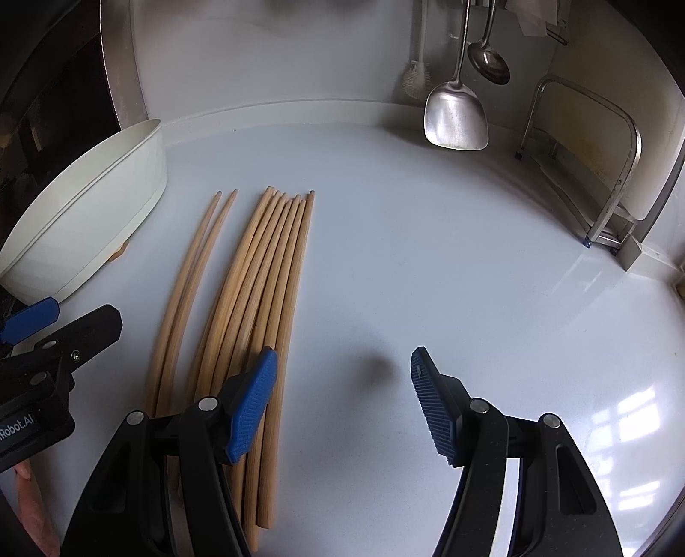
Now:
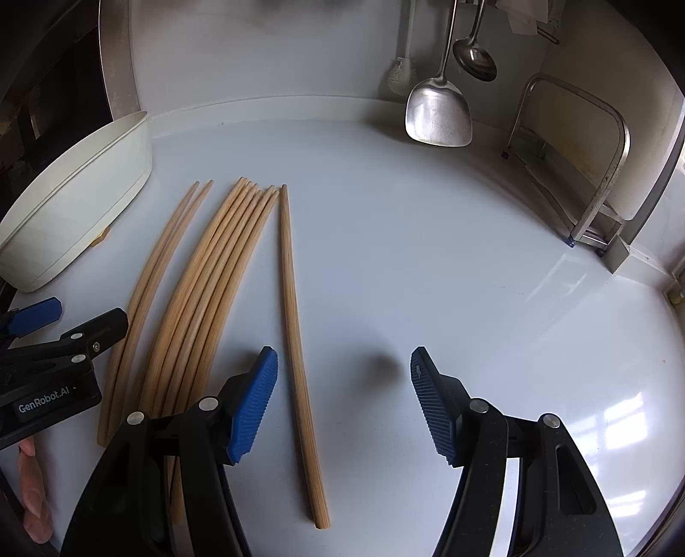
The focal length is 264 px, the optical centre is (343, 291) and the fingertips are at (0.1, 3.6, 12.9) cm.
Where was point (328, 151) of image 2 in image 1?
[350, 157]
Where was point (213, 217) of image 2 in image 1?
[246, 227]
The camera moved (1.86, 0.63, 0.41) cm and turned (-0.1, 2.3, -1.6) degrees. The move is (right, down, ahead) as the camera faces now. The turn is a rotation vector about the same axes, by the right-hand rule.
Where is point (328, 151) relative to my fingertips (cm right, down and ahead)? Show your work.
Match in image 1: (350, 157)
Lens distortion: too large to triangulate
Depth by eye ≈ 26.6 cm
Right of the camera ≈ -1.7 cm
Down from the camera ≈ -15.8 cm
From the fingertips = (right, down, depth) − fingertips = (-1.7, -15.8, 26.6) − (0.1, 3.6, 12.9) = (-1.8, -19.4, 13.7) cm
Between the fingers? no
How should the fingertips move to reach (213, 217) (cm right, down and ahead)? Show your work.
Match in image 1: (246, 227)
Lens distortion: too large to triangulate
Depth by eye ≈ 18.8 cm
Right of the camera ≈ -10.5 cm
Down from the camera ≈ -6.0 cm
From the fingertips = (right, down, depth) − fingertips = (-10.5, -6.0, 18.8) − (0.1, 3.6, 12.9) = (-10.6, -9.6, 5.9) cm
Between the fingers? no
